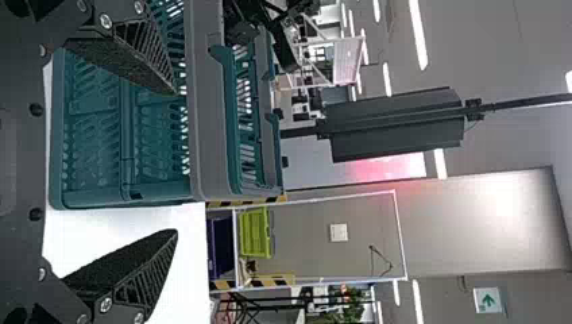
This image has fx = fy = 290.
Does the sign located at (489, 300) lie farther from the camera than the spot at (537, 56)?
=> yep
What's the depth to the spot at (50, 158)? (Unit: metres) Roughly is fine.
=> Roughly 0.36m.
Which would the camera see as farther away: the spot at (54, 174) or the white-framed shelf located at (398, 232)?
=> The white-framed shelf located at (398, 232) is more distant.
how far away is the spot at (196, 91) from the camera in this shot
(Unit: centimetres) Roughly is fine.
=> The spot at (196, 91) sits about 35cm away.
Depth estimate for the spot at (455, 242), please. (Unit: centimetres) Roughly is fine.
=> Roughly 214cm.
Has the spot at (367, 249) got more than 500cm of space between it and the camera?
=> nope
